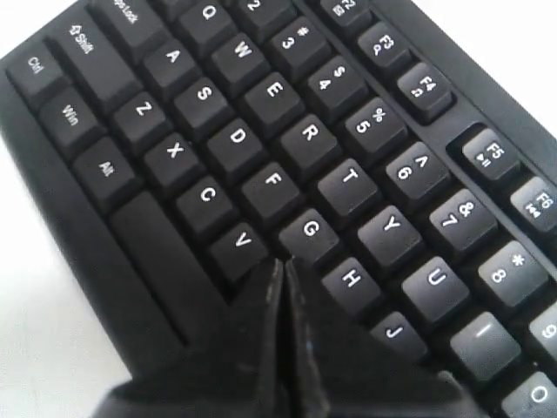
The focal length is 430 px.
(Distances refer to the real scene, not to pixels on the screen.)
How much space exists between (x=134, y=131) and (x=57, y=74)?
0.037 m

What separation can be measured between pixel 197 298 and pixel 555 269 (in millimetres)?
103

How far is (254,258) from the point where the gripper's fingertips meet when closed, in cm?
1.9

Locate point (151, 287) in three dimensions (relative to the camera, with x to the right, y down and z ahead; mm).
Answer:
(-39, 30, 134)

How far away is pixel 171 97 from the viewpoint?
14.5 cm

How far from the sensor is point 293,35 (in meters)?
0.143

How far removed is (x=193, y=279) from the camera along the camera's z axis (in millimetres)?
131

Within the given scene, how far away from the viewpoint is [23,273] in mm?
156

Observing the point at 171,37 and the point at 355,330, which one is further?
the point at 171,37

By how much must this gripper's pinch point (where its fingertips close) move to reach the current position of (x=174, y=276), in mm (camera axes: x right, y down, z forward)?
(-33, -8, 13)

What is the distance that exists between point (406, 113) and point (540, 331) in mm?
72

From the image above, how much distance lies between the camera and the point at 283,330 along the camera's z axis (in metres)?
0.101

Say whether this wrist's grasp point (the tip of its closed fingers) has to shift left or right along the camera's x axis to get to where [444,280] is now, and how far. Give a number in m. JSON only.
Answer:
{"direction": "right", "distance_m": 0.045}

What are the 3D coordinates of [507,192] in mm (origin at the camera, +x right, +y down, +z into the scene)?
(66, 0, 125)

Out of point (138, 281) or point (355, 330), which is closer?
point (355, 330)

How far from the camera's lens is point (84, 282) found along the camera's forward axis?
0.462 ft

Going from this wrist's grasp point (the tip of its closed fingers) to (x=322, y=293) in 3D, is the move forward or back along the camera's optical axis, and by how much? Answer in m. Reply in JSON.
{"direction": "back", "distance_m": 0.027}

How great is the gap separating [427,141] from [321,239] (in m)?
0.045

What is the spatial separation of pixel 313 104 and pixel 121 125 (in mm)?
65

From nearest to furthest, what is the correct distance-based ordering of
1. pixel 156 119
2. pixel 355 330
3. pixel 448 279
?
pixel 355 330
pixel 448 279
pixel 156 119

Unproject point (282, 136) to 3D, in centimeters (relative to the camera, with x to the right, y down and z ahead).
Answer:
(0.2, -1.8, 13.6)

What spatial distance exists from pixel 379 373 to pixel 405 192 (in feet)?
0.246

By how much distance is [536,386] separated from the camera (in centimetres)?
11.3

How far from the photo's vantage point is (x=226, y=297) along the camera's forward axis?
130 millimetres

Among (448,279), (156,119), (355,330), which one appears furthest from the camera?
(156,119)

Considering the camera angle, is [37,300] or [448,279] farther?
[37,300]

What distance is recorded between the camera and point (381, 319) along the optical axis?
12.2 cm
